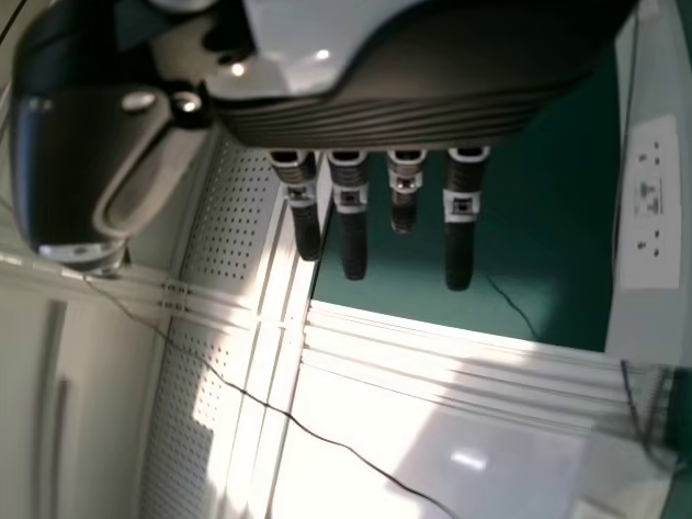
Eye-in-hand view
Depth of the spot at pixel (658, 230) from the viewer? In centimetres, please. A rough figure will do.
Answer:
Estimated at 41 cm.
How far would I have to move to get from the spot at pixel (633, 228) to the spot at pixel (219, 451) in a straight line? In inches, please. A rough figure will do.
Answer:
Estimated: 32 in.
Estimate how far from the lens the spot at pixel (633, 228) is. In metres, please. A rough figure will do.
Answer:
0.45 m.
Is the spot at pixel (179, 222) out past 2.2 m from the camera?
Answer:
No.
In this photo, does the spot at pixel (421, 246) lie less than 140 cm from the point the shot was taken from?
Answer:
Yes.
